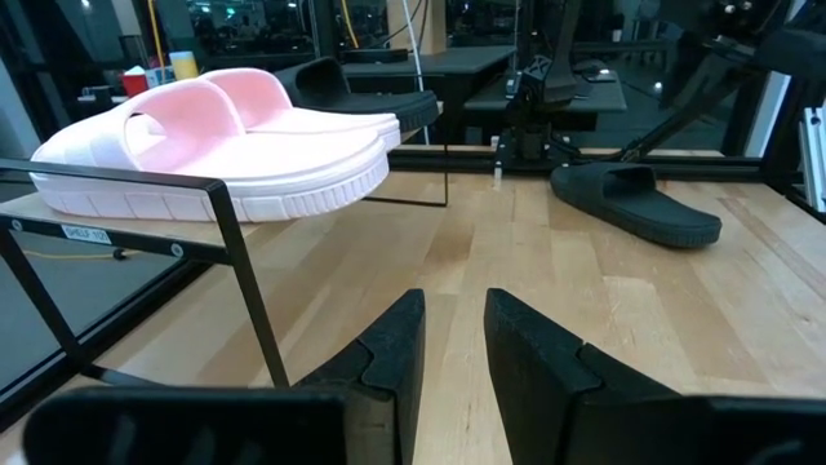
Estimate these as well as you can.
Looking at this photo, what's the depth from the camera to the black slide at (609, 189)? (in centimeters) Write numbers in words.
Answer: fifty-five centimetres
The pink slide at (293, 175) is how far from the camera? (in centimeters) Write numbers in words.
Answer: twenty-two centimetres
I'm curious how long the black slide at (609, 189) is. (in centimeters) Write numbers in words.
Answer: twenty-two centimetres
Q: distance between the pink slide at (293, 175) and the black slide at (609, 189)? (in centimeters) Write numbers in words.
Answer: forty-six centimetres
